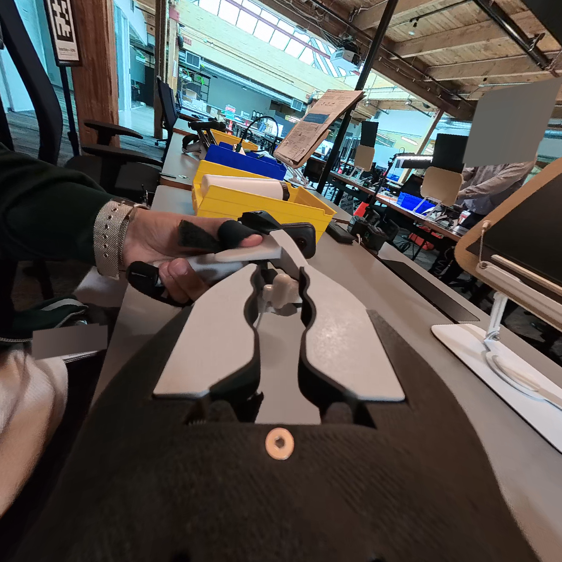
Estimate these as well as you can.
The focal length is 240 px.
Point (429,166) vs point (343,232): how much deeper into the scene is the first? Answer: 116.8 centimetres
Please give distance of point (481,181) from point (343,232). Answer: 192.0 centimetres
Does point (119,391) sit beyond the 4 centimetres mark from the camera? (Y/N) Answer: Y
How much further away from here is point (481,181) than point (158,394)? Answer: 180.0 centimetres
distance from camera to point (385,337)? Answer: 8.3 centimetres
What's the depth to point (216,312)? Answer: 9.2 centimetres
